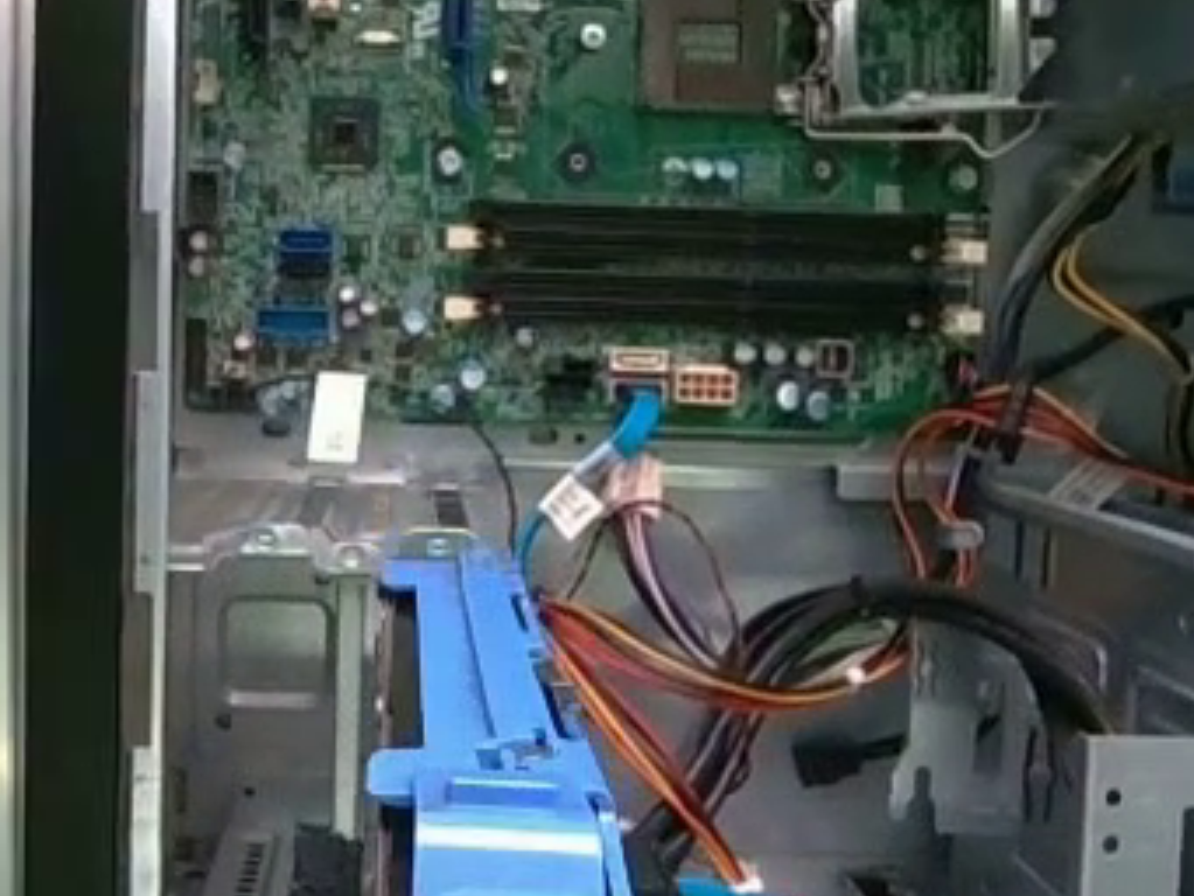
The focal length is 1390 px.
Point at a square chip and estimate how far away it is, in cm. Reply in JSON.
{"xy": [705, 22], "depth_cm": 41.9}
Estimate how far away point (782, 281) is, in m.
0.42
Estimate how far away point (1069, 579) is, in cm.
36.3
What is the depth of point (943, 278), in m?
0.42
